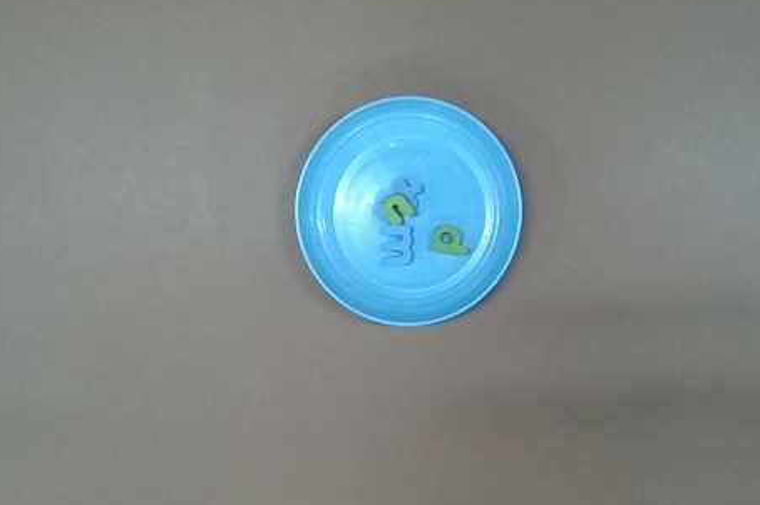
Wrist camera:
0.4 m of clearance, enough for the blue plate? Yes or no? Yes.
